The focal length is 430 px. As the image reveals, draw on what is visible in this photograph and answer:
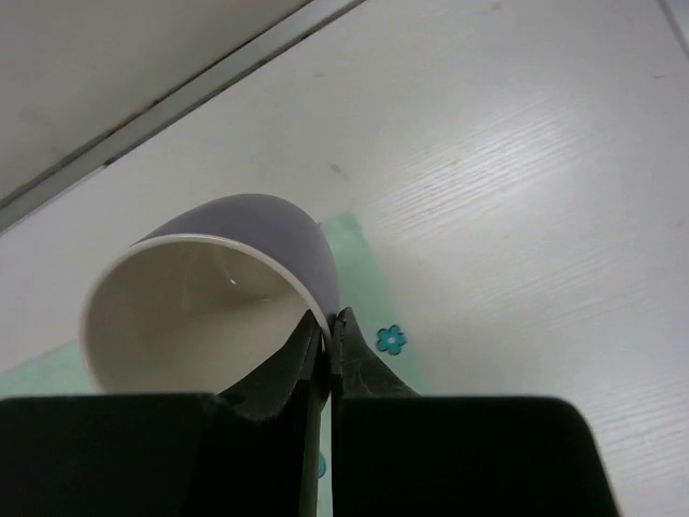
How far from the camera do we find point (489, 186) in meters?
0.336

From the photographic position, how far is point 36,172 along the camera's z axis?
1.454ft

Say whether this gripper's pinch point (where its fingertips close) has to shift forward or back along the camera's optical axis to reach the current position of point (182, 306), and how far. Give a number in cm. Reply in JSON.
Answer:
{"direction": "forward", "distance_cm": 3.3}

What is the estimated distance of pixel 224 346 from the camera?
0.625 feet

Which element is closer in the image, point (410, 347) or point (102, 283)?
point (102, 283)

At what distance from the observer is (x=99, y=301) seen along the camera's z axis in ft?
0.443

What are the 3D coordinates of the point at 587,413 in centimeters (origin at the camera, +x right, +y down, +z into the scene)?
(18.2, 11.4, 31.8)

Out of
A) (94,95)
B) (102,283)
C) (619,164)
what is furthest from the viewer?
(94,95)

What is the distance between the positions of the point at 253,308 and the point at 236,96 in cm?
26.4

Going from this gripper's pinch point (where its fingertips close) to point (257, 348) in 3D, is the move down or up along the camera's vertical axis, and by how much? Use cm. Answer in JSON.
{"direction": "down", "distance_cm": 2.1}

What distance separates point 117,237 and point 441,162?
32.8 cm

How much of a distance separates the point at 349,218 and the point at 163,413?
337 millimetres

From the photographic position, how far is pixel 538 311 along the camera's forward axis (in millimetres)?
326

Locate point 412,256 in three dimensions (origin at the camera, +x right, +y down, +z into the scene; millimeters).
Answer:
(55, -4, 352)

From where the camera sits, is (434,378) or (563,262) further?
(434,378)

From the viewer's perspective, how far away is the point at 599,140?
315 millimetres

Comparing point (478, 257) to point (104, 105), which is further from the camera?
point (104, 105)

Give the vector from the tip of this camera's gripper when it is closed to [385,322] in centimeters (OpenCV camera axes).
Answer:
(3.8, 3.2, 20.8)

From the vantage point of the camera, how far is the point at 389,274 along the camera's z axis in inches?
14.05

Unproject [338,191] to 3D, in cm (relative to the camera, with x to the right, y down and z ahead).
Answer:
(-0.7, -6.1, 36.9)

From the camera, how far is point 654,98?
0.306 meters

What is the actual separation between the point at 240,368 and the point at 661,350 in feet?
0.985

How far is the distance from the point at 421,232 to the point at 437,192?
35 mm

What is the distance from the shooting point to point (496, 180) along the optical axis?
0.334 metres

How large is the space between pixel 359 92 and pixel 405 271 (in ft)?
0.521

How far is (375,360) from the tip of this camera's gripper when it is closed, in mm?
54

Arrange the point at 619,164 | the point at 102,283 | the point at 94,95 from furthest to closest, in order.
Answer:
1. the point at 94,95
2. the point at 619,164
3. the point at 102,283
